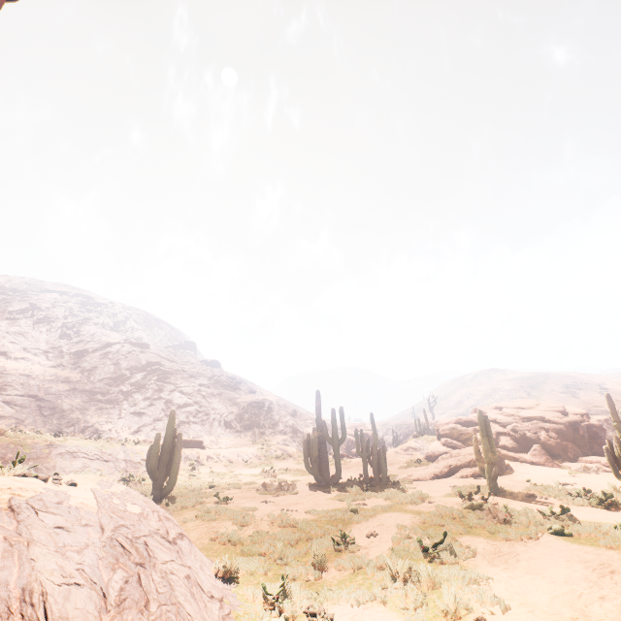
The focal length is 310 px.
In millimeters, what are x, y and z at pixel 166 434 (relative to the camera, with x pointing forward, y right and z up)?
(15961, -7407, -6359)

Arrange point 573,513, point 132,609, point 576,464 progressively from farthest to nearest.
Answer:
point 576,464 > point 573,513 > point 132,609

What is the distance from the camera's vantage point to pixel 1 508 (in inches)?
131

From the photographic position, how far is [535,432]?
23.2 meters

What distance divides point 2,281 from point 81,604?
9780 cm

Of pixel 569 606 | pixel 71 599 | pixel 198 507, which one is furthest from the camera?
pixel 198 507

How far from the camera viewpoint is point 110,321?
73125 mm

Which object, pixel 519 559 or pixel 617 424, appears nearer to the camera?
pixel 519 559

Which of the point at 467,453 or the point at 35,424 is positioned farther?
the point at 35,424

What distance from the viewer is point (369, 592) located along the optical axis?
5824 mm

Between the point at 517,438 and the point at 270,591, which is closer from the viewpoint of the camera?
the point at 270,591

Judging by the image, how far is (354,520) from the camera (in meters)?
10.1

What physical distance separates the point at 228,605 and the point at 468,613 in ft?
12.6

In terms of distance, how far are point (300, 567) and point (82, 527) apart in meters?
5.07

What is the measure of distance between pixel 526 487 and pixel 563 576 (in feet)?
35.4

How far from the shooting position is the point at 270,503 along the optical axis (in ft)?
45.0

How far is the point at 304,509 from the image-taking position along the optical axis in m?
12.1

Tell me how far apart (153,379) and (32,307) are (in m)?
38.2

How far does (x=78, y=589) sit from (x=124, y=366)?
5766 cm

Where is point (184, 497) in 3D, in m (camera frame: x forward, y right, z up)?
(15.95, -6.46, -9.60)

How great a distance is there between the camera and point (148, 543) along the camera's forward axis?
4.47 m

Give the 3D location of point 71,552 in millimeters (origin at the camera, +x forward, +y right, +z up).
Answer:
(3346, -2577, -2609)

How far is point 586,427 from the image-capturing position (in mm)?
23078
